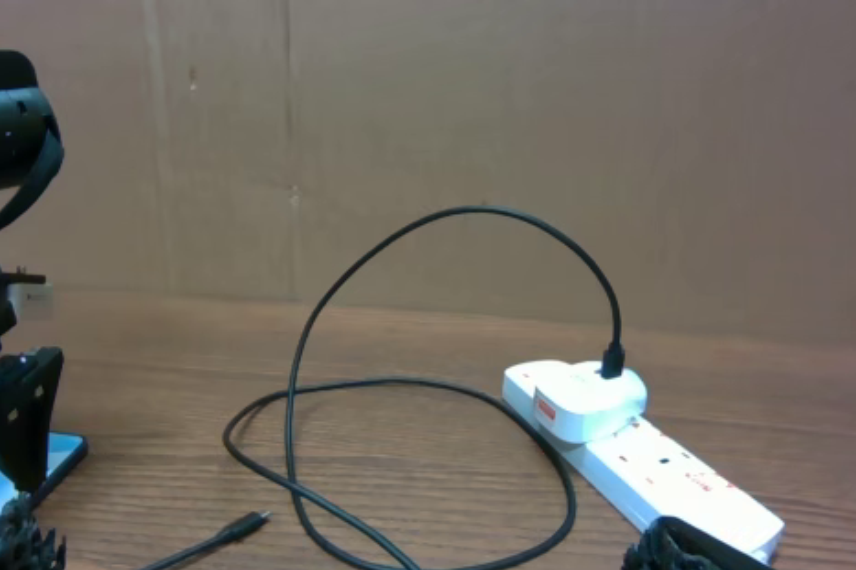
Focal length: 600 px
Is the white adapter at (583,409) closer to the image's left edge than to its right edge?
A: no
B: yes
A
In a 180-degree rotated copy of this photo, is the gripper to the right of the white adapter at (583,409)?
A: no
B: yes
B
